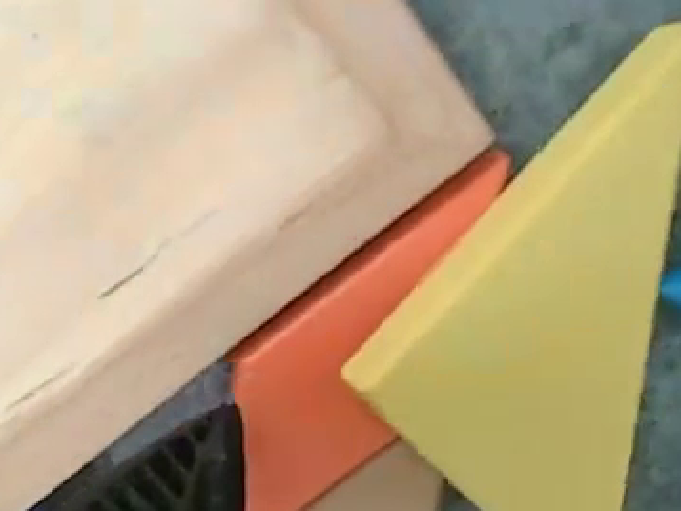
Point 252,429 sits 129 millimetres from the camera.
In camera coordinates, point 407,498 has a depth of 137 millimetres.
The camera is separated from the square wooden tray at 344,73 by 124 millimetres.
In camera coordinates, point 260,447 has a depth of 130 millimetres.
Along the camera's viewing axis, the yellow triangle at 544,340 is 127 millimetres out.
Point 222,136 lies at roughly 126 millimetres from the camera.
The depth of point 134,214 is 127 millimetres.
